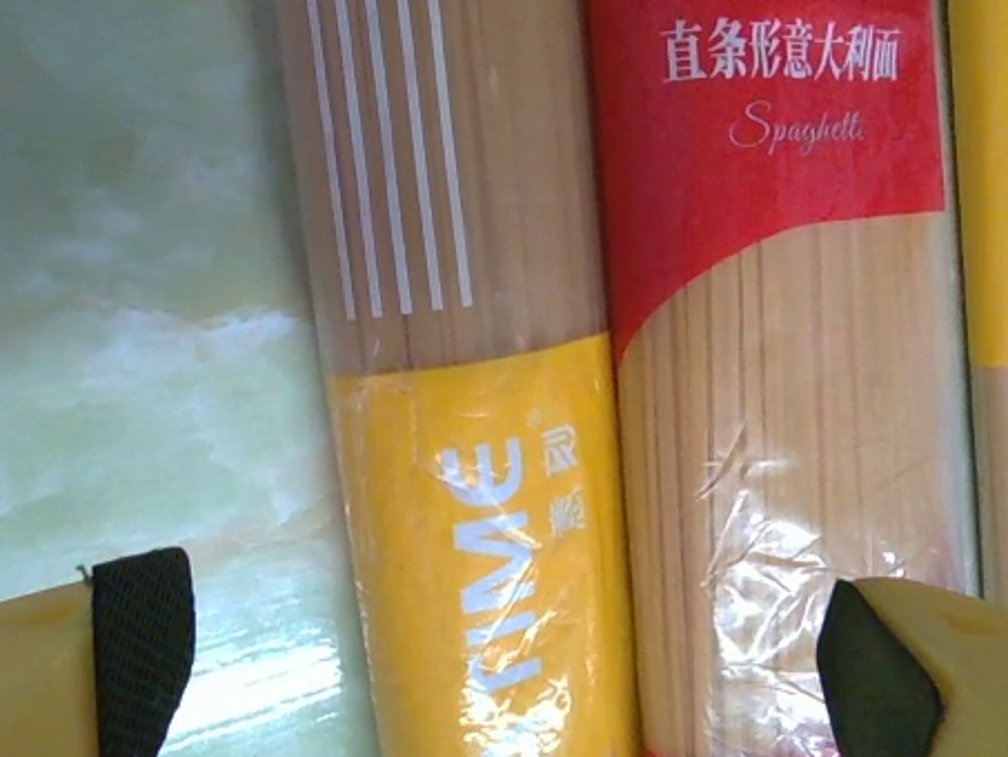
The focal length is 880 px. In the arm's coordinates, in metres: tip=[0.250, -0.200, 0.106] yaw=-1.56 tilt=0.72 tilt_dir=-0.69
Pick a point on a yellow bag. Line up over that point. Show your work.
Yellow bag: at (452, 428)
Where the gripper would land: (276, 443)
Offset right in the picture ~ 0.026 m
Offset up in the picture ~ 0.006 m
Picture right, in the arm's axes = (cos(yaw), sin(yaw)) = (cos(-1.56), sin(-1.56)) = (0.011, -1.000)
Picture up, in the arm's axes = (-sin(yaw), cos(yaw)) = (1.000, 0.011)
Move = offset right * picture right + offset up * picture up = 0.026 * (0.011, -1.000) + 0.006 * (1.000, 0.011) = (0.006, -0.026) m
New position = tip + move = (0.250, -0.200) + (0.006, -0.026) = (0.256, -0.226) m
Length of the move = sqrt(0.006**2 + (-0.026)**2) = 0.027 m
Lined up before moving (within 0.02 m)? 0.027 >= 0.02, so no
